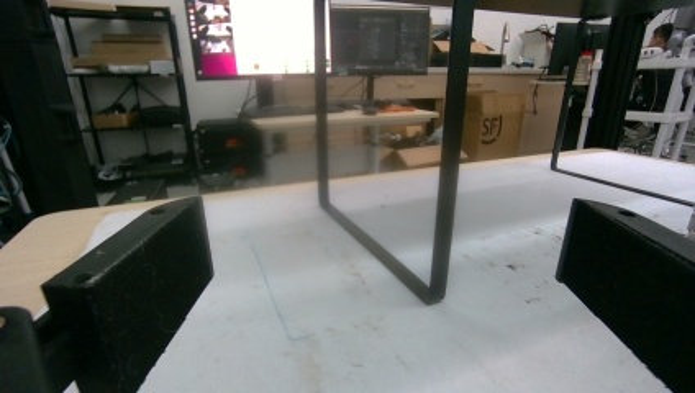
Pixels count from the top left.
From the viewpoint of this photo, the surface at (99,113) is 8.3 feet away.
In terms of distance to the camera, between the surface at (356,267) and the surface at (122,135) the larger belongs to the surface at (122,135).
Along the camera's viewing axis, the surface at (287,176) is 5.9 feet out.
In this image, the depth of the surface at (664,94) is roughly 8.1 feet.
